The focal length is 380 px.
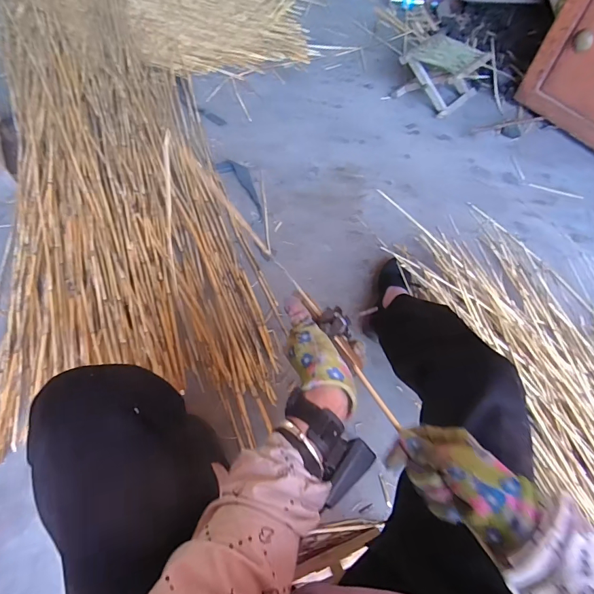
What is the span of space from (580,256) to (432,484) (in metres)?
0.929

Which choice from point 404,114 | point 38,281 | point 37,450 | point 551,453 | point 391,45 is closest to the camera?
point 37,450

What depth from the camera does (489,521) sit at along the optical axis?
1.020ft

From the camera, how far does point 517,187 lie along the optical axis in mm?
1200

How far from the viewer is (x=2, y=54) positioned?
1.329m

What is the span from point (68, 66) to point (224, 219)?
2.735 feet

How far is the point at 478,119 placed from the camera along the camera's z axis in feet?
4.607

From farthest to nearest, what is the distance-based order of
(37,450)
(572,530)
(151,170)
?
(151,170)
(37,450)
(572,530)

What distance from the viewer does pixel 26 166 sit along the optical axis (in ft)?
3.493

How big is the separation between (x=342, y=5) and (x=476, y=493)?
7.120 ft

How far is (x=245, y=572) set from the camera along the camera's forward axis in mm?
265

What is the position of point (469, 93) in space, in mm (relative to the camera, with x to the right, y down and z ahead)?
(672, -794, 1472)

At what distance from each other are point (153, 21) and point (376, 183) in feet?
4.062

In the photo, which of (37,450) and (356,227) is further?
(356,227)

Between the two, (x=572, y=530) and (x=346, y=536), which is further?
(x=346, y=536)

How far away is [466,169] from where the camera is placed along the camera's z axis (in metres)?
1.260

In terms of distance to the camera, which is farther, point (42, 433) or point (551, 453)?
point (551, 453)

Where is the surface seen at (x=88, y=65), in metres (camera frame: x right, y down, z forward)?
(-0.732, -0.814, 1.326)

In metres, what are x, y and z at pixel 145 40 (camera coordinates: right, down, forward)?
(-0.598, -1.014, 1.491)

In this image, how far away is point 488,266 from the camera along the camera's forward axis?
0.885 metres

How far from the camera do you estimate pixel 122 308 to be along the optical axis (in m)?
0.873

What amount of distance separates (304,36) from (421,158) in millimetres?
858

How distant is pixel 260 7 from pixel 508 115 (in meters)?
1.207
